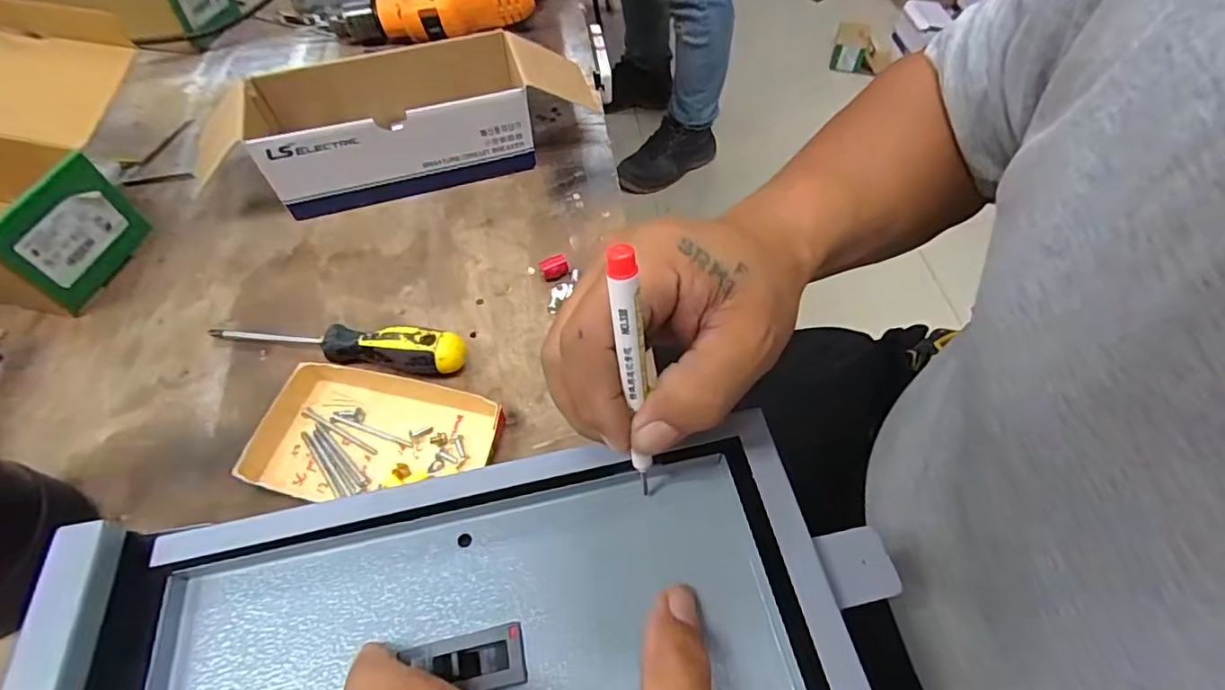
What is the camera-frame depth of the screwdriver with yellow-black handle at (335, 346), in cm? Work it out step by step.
Edge pixels: (211, 336), (466, 343)
True span across the view ≈ 18.3 cm
Apparent span = √((466 - 211)² + (343 - 336)²) = 255 px
Focal length ≈ 560 px
Depth = focal length × true span / apparent span = 560 × 18.3 / 255 = 40.2 cm
